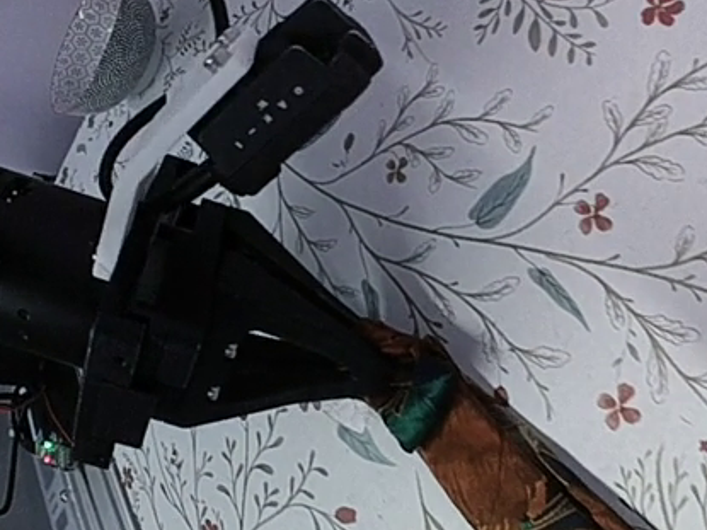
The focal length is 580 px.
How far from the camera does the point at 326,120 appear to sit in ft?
0.461

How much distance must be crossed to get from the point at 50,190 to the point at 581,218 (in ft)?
0.563

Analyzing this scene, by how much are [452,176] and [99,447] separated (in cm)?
15.8

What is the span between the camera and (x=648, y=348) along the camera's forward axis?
0.163 meters

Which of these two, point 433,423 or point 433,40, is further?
point 433,40

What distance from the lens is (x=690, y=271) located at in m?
0.157

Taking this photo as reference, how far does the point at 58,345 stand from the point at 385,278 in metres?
0.128

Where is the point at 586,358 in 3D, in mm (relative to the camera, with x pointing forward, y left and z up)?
(175, -75, -30)

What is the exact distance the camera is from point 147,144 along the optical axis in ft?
0.442

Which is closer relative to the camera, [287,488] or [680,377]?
[680,377]

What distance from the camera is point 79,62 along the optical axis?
40.5 cm

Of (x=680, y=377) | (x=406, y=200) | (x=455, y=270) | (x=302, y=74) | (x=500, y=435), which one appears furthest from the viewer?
(x=406, y=200)

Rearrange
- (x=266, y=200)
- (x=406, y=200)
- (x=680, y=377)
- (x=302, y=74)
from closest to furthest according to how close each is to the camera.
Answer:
(x=302, y=74)
(x=680, y=377)
(x=406, y=200)
(x=266, y=200)

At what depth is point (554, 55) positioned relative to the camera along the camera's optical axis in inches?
7.81

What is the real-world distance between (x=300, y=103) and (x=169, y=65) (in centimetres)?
30.2

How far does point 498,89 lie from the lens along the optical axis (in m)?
0.213

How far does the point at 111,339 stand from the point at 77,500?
332 mm

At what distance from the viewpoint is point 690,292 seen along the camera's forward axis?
157 millimetres

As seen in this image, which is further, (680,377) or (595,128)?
(595,128)

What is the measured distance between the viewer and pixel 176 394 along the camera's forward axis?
0.591 ft

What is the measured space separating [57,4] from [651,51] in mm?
507

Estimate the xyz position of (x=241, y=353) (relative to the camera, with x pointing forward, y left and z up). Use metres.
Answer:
(0.201, 0.040, -0.031)

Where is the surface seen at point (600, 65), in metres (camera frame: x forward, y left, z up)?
(0.186, -0.088, 0.070)
